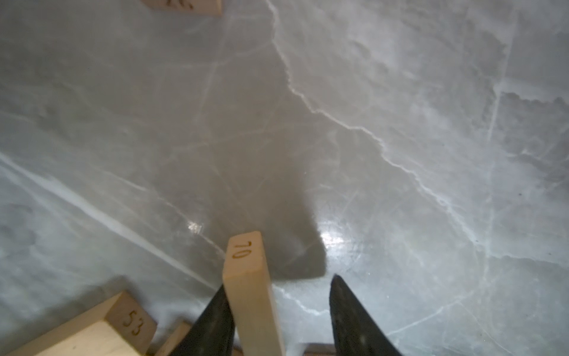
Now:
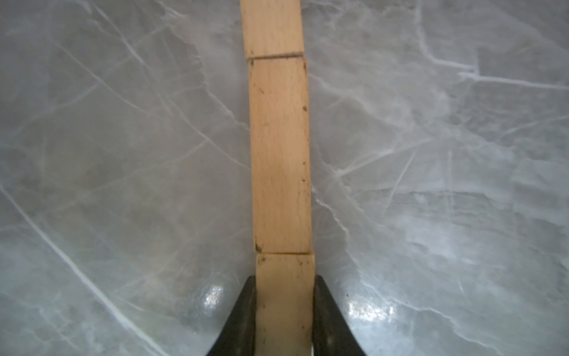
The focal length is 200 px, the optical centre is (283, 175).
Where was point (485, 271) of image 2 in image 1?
[423, 89]
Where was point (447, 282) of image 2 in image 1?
[384, 99]
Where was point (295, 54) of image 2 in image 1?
moved
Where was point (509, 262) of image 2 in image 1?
[447, 82]
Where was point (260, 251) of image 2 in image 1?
moved
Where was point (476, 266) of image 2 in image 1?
[416, 82]
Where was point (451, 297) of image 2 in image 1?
[384, 116]
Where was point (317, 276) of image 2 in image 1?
moved
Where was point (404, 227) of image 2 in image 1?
[348, 18]
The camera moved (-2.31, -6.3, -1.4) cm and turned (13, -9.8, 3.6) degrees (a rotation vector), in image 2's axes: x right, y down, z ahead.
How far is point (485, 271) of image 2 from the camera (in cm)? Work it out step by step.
Match in image 1: (423, 89)
Lens distortion: small, but non-square pixels can throw off triangulation
Depth ≈ 9.6 cm
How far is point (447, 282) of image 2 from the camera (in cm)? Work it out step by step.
Match in image 1: (384, 99)
Lens distortion: small, but non-square pixels can throw off triangulation
Depth ≈ 9.6 cm
